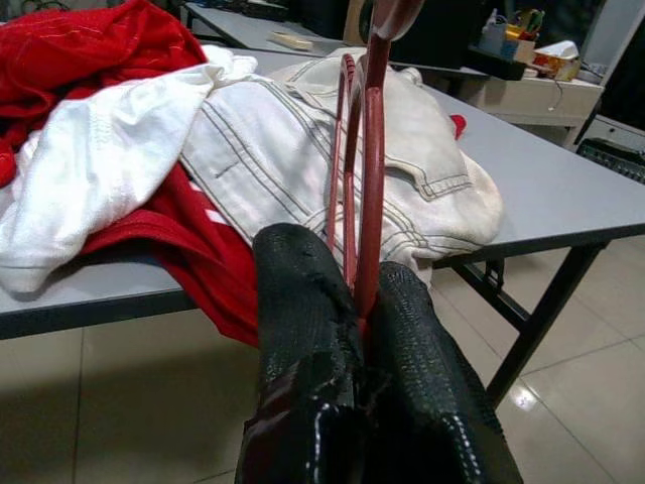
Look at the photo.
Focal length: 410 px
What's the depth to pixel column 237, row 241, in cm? Roughly 22.6 centimeters.
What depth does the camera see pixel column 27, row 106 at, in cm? Roughly 27.5 centimeters.
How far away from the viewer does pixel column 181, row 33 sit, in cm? Roughly 35.1 centimeters.
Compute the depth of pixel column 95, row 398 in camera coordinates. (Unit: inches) Roughly 33.7 inches.
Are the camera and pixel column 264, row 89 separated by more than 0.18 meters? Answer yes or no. Yes.
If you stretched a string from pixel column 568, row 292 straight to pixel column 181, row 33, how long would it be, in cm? Roughly 59.3 centimeters.
